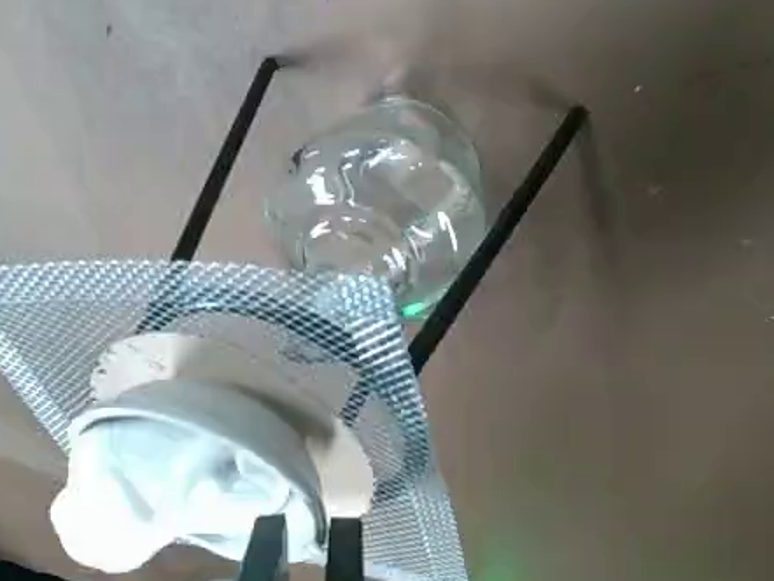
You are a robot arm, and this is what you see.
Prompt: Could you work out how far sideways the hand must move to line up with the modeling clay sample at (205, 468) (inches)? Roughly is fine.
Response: Roughly 1 in left for the modeling clay sample at (205, 468).

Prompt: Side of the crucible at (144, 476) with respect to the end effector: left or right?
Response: Left.

